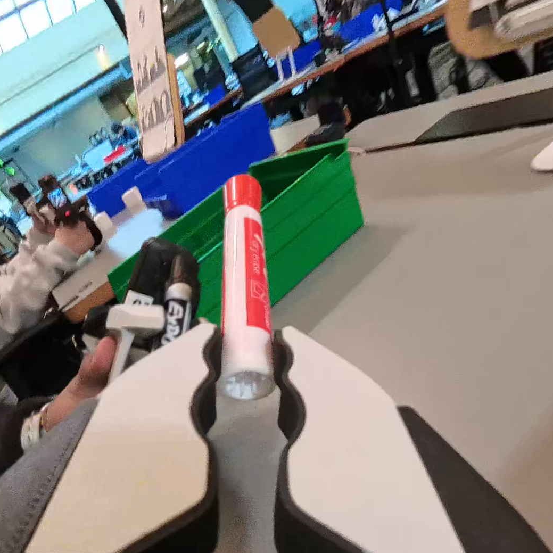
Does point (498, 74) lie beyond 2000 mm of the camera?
yes
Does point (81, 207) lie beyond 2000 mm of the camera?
no
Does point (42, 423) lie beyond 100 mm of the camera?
yes
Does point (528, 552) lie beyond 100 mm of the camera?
no
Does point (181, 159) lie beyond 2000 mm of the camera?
no
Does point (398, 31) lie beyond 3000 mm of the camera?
no
